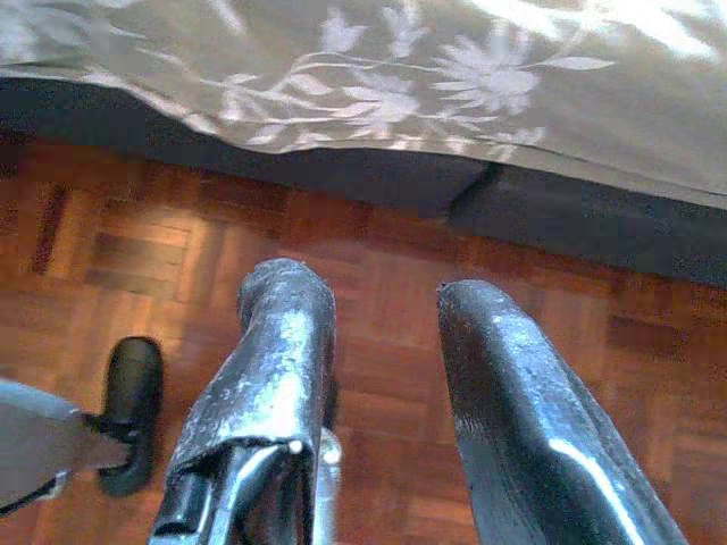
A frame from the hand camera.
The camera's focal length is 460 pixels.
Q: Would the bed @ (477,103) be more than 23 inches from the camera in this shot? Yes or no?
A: No
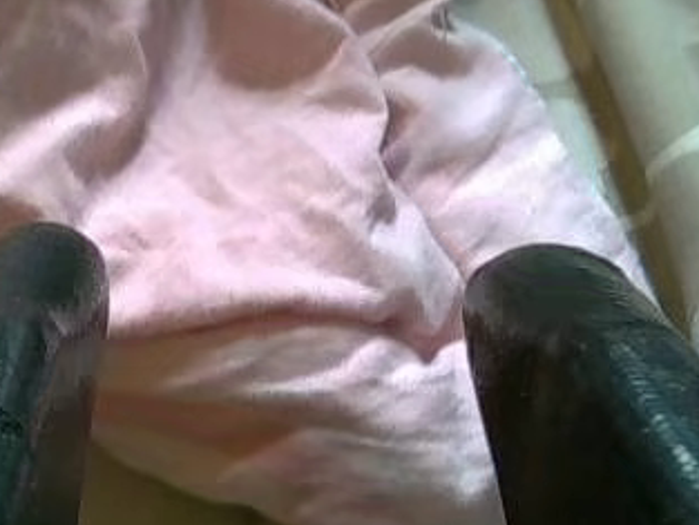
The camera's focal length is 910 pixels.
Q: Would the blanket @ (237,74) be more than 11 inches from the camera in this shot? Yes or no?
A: No
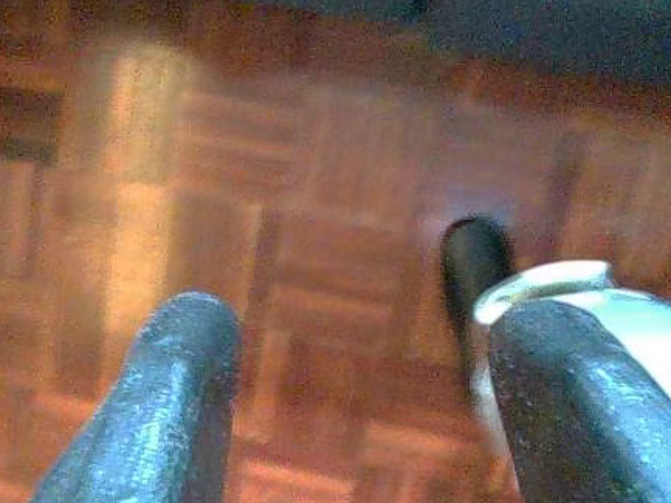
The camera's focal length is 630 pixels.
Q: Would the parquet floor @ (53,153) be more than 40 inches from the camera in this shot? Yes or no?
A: No
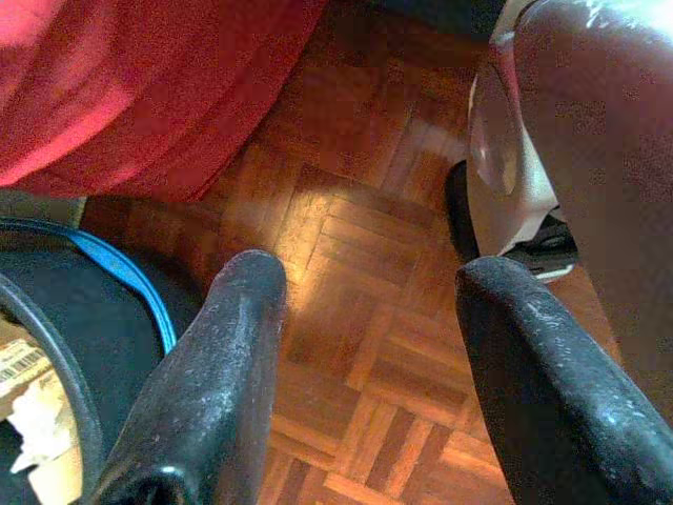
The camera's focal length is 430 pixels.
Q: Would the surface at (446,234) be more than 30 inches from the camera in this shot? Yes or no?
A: No
